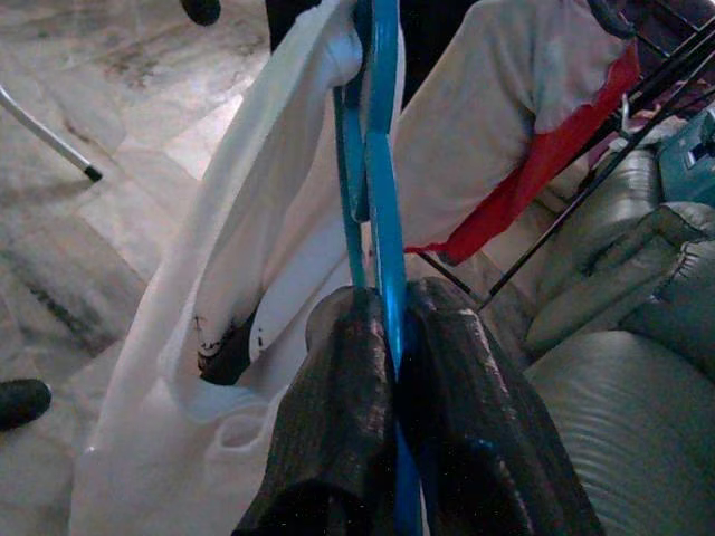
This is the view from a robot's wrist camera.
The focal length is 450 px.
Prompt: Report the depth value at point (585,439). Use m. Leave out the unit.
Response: 0.534

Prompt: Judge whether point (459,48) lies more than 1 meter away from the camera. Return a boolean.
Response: false

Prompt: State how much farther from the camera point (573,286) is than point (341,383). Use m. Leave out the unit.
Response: 1.024

